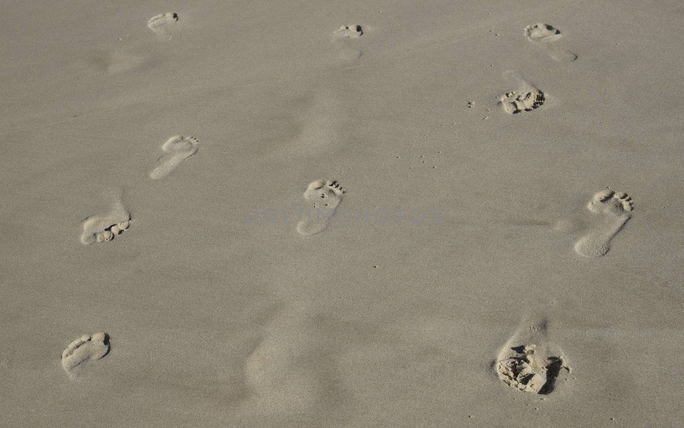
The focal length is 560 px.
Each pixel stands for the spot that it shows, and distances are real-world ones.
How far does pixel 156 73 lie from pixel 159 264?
5.13 feet

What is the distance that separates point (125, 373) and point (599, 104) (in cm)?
264

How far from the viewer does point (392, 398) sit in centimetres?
202

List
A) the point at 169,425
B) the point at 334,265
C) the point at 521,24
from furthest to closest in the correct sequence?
the point at 521,24 > the point at 334,265 > the point at 169,425

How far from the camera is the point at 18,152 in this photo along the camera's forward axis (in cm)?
314

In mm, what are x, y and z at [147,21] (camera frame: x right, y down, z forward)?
(-1382, -1371, 3957)

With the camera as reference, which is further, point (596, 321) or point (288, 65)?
point (288, 65)

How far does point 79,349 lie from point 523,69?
8.87 ft

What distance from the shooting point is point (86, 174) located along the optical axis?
2.95 metres

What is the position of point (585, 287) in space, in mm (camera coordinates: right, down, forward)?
(975, 297, 2232)

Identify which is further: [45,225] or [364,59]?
[364,59]

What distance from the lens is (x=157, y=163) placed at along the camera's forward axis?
295 cm

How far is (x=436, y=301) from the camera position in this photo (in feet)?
7.41

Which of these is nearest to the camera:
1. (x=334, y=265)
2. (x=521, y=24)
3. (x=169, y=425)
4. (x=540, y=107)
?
(x=169, y=425)

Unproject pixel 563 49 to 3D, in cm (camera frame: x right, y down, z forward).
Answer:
(132, -98, 331)

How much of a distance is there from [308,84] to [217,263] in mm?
1340

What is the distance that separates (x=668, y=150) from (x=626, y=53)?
2.77 feet

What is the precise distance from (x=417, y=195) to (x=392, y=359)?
33.9 inches

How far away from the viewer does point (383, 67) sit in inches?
132

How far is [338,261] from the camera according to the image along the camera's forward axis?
2.43 metres

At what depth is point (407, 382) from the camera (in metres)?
2.05

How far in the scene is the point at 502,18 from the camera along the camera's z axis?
3.60 metres

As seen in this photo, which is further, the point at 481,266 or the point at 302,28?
the point at 302,28
